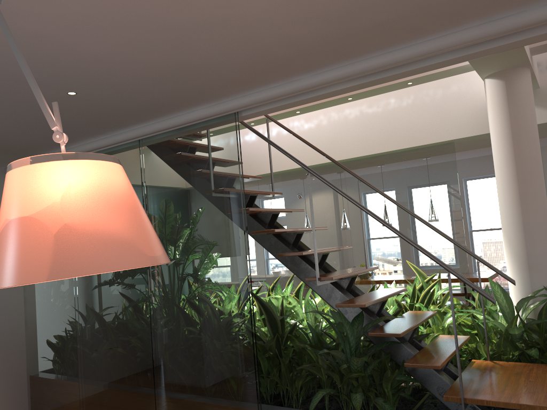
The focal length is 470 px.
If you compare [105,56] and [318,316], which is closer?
[105,56]

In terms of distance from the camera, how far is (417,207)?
4.87 metres

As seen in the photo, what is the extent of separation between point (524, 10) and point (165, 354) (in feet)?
9.77

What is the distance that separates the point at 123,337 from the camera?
3.63 metres

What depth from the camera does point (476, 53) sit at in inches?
91.7

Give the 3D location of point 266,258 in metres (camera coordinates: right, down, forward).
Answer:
(-0.09, 0.67, 5.90)

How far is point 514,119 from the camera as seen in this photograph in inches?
138

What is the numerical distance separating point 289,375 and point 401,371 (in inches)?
28.7

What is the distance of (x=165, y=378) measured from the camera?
11.1 ft

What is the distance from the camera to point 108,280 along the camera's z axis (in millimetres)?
3742

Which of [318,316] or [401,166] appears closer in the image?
[318,316]

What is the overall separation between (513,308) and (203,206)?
230 cm

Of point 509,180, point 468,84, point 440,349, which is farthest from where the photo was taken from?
point 468,84

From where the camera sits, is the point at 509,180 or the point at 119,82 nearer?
the point at 119,82

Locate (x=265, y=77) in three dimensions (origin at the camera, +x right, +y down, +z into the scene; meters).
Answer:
(-0.04, -0.71, 2.65)

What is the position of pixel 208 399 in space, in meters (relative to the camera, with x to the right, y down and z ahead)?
(-0.43, 1.29, 3.14)

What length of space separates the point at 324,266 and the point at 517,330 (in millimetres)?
1352

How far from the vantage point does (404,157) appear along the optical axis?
496 centimetres

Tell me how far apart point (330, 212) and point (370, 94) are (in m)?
1.56

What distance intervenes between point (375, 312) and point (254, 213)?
1.13m

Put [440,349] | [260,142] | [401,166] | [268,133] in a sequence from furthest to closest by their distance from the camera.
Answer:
[260,142]
[401,166]
[268,133]
[440,349]

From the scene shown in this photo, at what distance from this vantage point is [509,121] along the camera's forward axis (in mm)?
3529

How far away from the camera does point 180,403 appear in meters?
3.28
